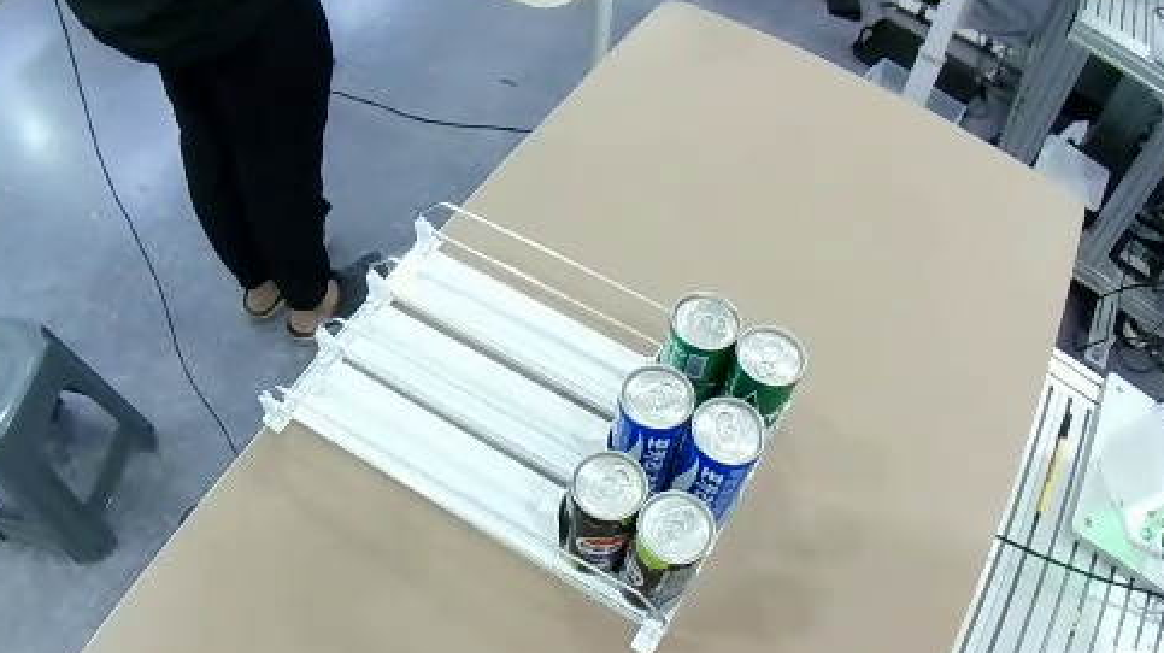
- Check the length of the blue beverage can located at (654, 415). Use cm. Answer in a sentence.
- The longest side of the blue beverage can located at (654, 415) is approximately 7.0cm.
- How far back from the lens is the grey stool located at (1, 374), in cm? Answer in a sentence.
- The range from the camera to the grey stool located at (1, 374) is 130.7cm.
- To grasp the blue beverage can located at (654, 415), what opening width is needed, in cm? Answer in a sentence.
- A gripper closing on the blue beverage can located at (654, 415) needs an opening of about 4.9cm.
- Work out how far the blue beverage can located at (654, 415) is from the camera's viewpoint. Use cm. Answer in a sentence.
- The camera sees the blue beverage can located at (654, 415) at a depth of 57.6cm.
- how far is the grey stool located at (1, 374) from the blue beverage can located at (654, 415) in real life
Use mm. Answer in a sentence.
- A string stretched from the blue beverage can located at (654, 415) to the grey stool located at (1, 374) would measure 1220mm.
